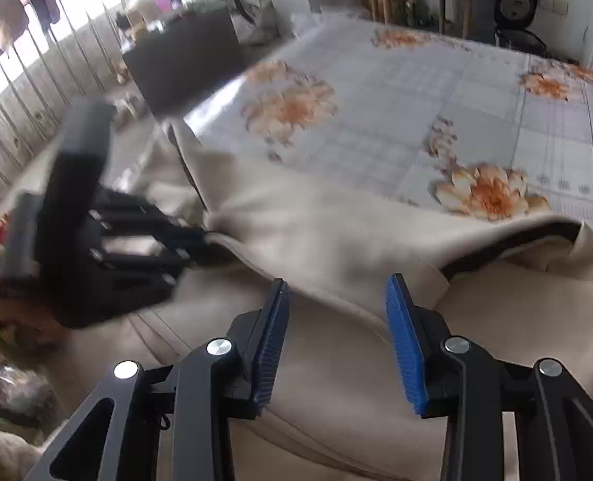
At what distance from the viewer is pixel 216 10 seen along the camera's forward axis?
3.814 ft

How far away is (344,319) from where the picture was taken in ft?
0.733

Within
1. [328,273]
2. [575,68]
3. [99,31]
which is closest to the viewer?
[328,273]

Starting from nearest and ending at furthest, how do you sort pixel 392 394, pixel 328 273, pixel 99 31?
pixel 392 394, pixel 328 273, pixel 99 31

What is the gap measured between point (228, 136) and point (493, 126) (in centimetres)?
33.2

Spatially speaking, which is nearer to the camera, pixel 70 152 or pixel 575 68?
pixel 70 152

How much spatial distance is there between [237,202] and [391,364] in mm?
178

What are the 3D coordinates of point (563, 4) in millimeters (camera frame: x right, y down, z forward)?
(1365, -1207, 876)

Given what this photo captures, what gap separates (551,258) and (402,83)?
31.7 centimetres

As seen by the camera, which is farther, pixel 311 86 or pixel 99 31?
pixel 99 31

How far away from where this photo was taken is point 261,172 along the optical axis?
29.3 cm

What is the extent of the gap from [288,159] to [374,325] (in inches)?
8.38

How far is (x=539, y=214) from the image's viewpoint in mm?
185

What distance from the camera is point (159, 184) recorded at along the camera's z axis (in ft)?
1.103

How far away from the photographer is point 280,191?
0.271m

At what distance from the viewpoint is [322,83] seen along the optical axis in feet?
1.398

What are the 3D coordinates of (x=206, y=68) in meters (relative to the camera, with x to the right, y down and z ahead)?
(-0.467, -0.826, 1.380)

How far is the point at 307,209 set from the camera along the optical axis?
25.3 centimetres

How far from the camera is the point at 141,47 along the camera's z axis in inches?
45.76

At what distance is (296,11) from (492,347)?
1.860 m

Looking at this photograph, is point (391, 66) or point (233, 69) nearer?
point (391, 66)

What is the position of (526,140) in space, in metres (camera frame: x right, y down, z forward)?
(0.261, -0.109, 0.285)

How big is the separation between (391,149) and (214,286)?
22.6cm
